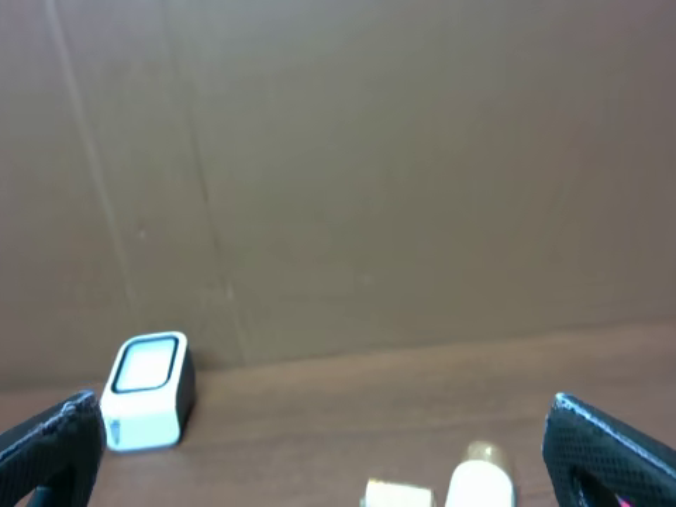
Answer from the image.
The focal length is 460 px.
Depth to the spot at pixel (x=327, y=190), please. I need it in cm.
It's about 58.7 cm away.
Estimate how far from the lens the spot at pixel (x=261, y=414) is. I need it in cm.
It's roughly 55.3 cm from the lens.
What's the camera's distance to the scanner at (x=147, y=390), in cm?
Depth: 51.7 cm.
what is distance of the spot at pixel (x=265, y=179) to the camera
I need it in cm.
The camera is 58.4 cm from the spot at pixel (x=265, y=179).
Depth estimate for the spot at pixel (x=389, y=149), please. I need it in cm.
Estimated at 56.9 cm.
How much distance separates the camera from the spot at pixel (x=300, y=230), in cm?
Around 60.5 cm.
